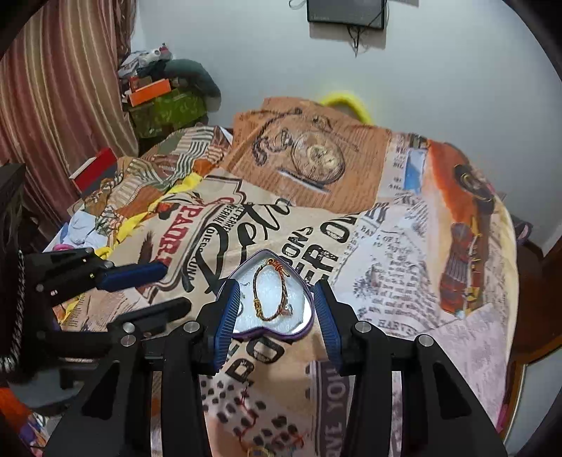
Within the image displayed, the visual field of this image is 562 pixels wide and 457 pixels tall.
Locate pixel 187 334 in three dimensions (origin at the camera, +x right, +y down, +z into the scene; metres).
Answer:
(-0.033, 0.040, 0.073)

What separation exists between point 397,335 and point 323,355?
0.077m

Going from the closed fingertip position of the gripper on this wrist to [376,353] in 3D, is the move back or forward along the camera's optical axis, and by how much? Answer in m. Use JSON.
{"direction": "back", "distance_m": 0.067}

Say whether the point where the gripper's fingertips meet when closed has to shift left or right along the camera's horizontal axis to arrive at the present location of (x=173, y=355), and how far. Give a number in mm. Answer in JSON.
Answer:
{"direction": "left", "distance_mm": 36}

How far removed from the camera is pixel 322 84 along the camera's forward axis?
1030mm

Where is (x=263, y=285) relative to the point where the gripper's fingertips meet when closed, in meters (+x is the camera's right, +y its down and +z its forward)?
(-0.012, 0.021, 0.101)

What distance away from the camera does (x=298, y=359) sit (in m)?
0.185

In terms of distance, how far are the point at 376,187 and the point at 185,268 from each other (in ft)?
1.392

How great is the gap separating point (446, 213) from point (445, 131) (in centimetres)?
95.0

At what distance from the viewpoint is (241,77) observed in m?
1.183

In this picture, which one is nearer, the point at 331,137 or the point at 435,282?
the point at 435,282

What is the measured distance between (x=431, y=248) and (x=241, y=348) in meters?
0.309

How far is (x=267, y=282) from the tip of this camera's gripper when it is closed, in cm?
10.4

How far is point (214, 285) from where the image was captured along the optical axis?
0.258 m

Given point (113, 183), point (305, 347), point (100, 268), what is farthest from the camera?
point (113, 183)

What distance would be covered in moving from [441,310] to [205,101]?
1.832 meters

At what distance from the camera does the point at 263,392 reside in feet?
0.493

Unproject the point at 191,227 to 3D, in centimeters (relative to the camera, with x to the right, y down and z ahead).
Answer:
(-11.8, -0.8, 29.8)

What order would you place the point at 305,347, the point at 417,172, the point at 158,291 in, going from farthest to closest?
the point at 417,172
the point at 158,291
the point at 305,347

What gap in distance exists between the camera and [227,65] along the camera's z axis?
1.142 metres

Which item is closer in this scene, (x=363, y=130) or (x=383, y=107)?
(x=363, y=130)

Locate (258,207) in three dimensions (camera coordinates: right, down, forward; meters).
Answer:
(-0.026, -0.041, 0.364)

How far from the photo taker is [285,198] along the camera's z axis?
1.422 feet

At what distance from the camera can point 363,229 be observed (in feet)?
0.955

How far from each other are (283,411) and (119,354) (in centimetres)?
14.5

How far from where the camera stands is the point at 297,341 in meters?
0.208
